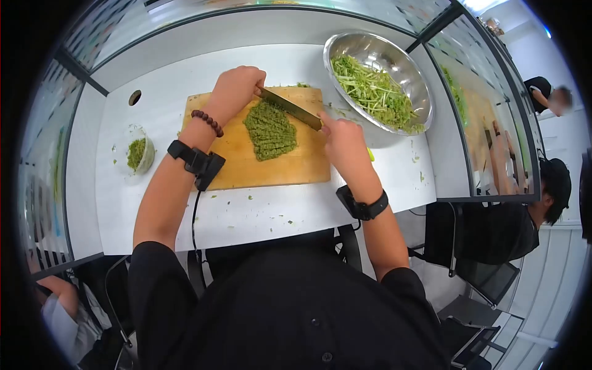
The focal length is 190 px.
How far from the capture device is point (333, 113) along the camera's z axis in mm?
419

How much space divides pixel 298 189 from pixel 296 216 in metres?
0.055

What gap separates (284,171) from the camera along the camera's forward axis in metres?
0.373

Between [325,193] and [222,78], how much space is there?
30.9 cm

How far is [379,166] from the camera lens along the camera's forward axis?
1.457ft

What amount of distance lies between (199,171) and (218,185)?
8.7 centimetres

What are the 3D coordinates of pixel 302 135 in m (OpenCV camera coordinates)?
(-0.008, -0.125, 0.378)

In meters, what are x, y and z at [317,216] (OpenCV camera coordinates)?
(0.023, 0.043, 0.401)

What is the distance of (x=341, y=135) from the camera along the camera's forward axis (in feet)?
0.967

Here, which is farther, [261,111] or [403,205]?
[403,205]

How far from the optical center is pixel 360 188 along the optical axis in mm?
306

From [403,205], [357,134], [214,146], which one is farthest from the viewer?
[403,205]

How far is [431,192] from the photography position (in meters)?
0.476

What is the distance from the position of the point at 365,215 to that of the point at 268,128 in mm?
251

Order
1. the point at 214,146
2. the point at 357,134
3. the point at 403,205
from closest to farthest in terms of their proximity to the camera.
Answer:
the point at 357,134, the point at 214,146, the point at 403,205

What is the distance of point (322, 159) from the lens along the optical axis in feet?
1.276

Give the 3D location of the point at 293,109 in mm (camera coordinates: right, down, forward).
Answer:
(-27, -177, 361)

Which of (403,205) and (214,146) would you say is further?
(403,205)

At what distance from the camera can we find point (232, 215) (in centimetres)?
36.3

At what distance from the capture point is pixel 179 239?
0.334m

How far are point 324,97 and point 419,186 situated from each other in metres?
0.351

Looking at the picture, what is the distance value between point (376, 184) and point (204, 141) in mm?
287
